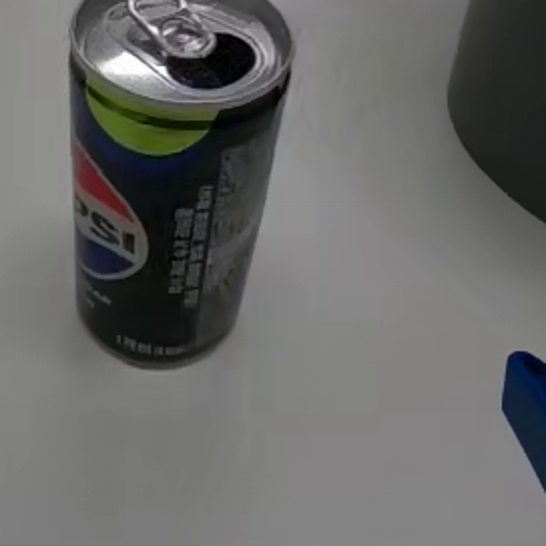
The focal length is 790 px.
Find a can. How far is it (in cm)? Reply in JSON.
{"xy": [177, 113], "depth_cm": 16.7}
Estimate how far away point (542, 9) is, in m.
0.27
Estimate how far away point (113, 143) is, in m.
0.18
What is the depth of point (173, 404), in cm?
22.9
